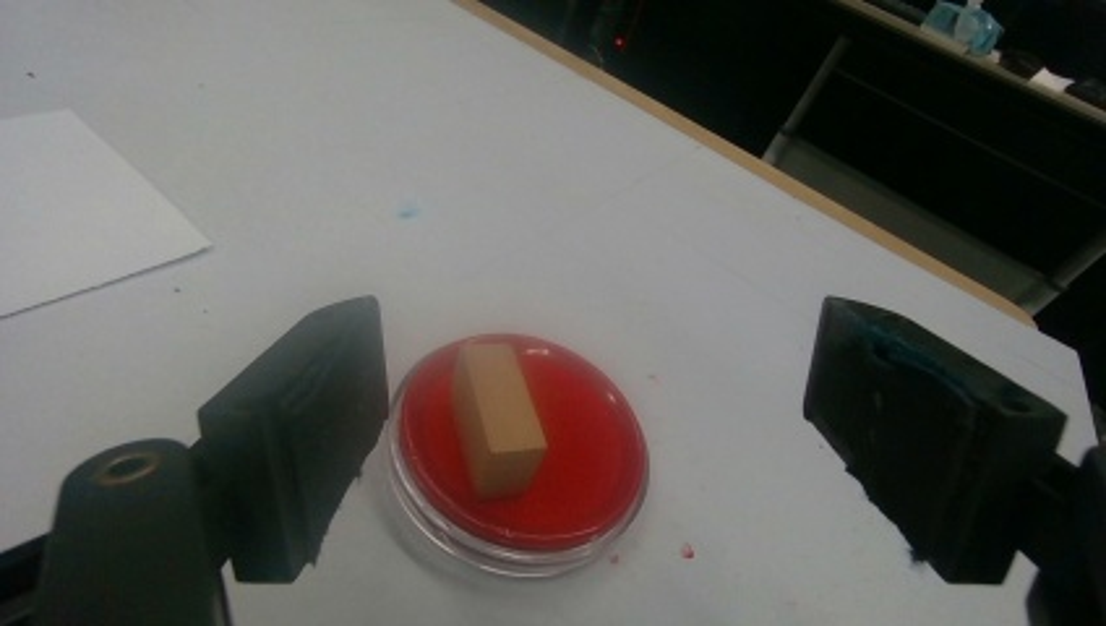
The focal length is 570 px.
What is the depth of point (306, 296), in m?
0.203
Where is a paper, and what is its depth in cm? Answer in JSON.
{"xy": [95, 228], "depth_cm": 19.4}
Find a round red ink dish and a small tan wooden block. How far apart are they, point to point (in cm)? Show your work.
Round red ink dish: pixel (528, 536), depth ≈ 14.5 cm
Small tan wooden block: pixel (496, 418), depth ≈ 14.1 cm
Offset in the image plane ≈ 3.2 cm
Depth offset = 14.5 - 14.1 = 0.4 cm
Total distance = √(offset in the image plane² + depth offset²) = √(3.2² + 0.4²) = 3.2 cm
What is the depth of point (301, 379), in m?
0.071
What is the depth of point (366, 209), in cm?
25.0
